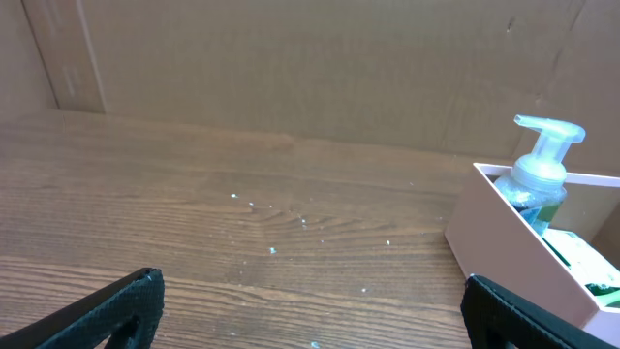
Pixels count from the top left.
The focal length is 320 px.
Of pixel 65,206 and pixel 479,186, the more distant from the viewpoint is pixel 65,206.
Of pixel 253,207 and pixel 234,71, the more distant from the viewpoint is pixel 234,71.
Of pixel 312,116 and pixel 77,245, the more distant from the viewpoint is pixel 312,116.
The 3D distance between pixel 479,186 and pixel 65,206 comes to 19 in.
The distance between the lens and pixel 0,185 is 16 in.
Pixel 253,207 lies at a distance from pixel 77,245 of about 8 in.
